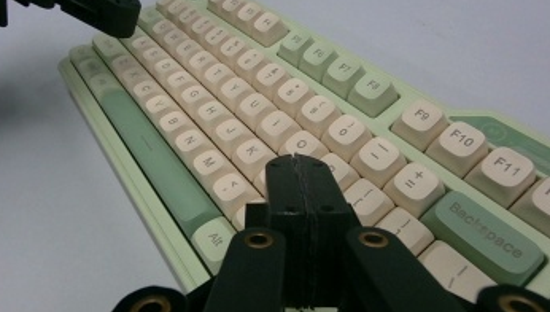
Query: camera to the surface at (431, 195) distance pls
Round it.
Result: About 13 cm.
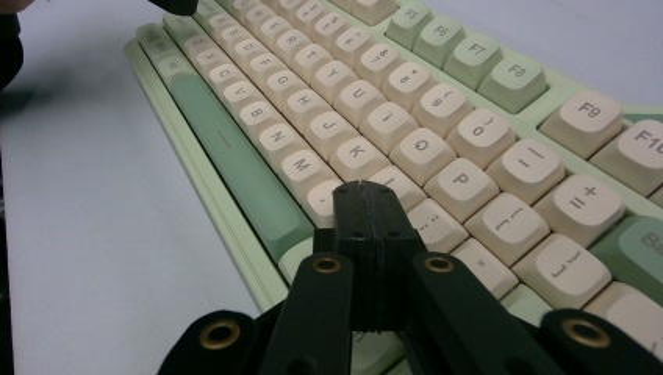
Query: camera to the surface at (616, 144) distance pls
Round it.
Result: About 10 cm.
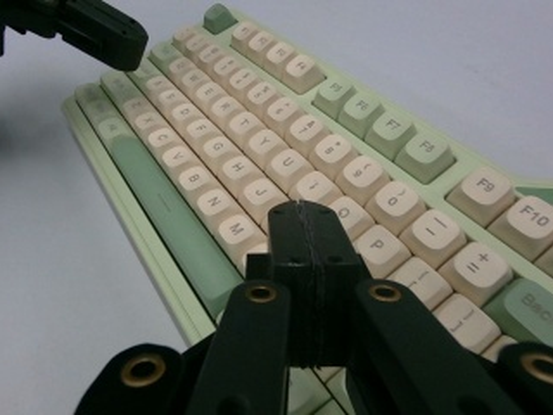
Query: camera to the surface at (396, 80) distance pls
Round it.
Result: About 25 cm.
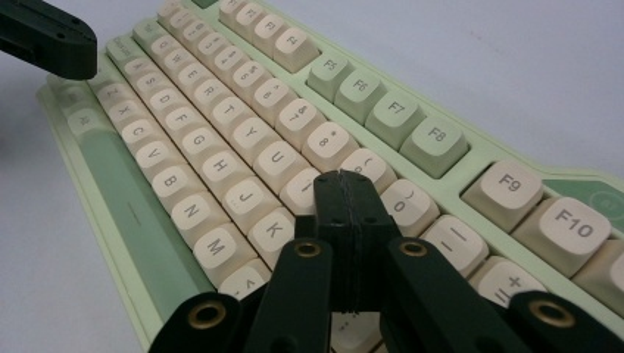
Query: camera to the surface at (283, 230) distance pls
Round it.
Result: About 11 cm.
